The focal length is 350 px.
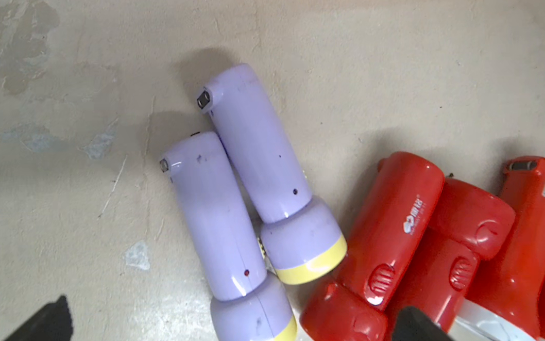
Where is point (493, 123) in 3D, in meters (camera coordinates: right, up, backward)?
(0.158, 0.034, -0.267)

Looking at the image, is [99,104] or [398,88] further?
[398,88]

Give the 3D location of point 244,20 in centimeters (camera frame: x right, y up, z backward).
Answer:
(-2.0, 9.4, -22.2)

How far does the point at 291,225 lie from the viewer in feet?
0.648

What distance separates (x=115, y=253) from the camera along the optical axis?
21.3cm

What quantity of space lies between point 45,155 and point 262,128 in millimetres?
134

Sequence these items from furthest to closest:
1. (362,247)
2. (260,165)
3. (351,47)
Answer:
1. (351,47)
2. (362,247)
3. (260,165)

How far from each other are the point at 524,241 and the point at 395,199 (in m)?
0.088

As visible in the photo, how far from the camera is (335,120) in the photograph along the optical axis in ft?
0.788

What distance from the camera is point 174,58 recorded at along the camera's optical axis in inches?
8.42

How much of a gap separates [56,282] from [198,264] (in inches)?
3.39

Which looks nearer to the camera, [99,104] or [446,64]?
[99,104]

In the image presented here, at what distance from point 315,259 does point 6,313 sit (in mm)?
184

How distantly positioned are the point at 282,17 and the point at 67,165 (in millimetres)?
166

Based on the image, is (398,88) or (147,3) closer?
(147,3)

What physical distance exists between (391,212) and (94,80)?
19.7 centimetres

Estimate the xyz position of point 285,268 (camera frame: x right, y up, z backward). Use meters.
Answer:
(0.005, -0.050, -0.202)

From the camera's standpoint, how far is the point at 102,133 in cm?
20.7

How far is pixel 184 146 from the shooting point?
0.188 m

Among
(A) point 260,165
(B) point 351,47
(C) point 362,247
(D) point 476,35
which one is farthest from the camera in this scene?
(D) point 476,35

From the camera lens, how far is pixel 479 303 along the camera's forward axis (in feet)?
0.756

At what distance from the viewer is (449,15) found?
0.255 meters

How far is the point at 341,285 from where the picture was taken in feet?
0.711
